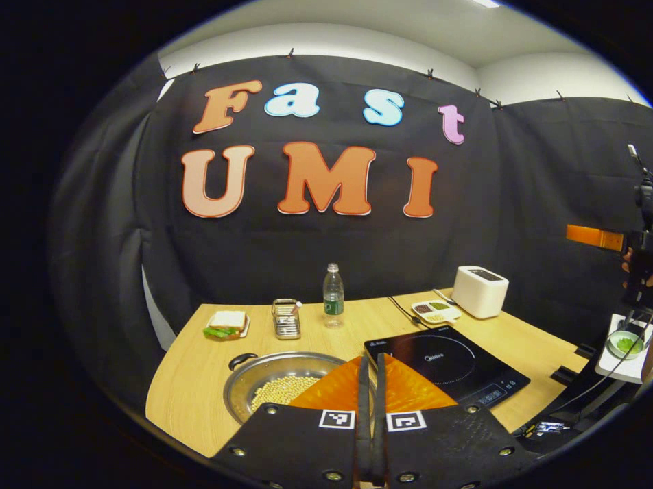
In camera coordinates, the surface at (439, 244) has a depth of 34 inches.
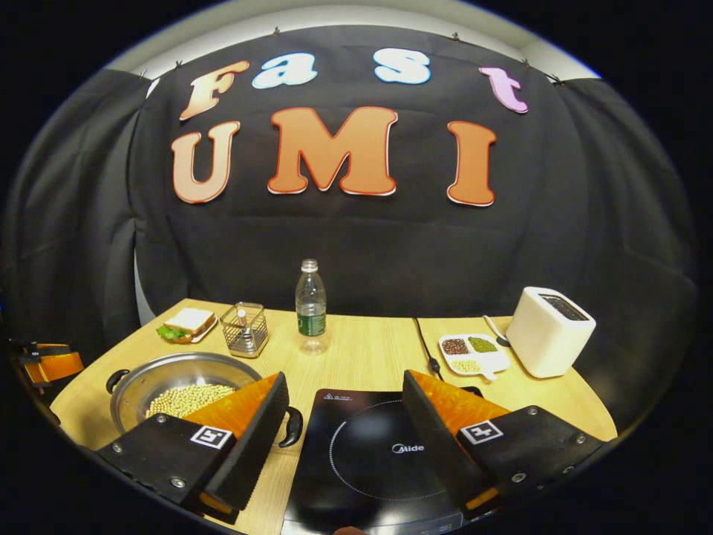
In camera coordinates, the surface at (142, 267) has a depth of 24 inches.
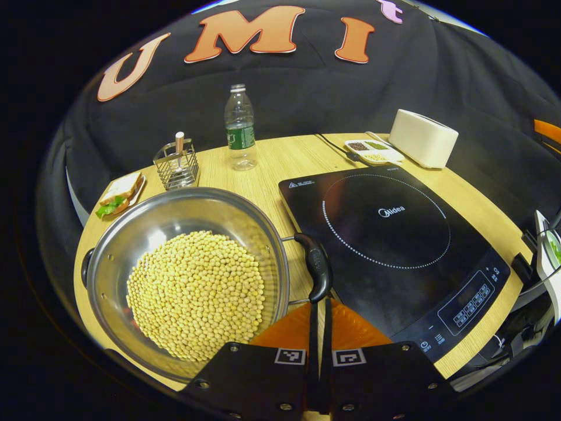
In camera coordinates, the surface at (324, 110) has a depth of 23 inches.
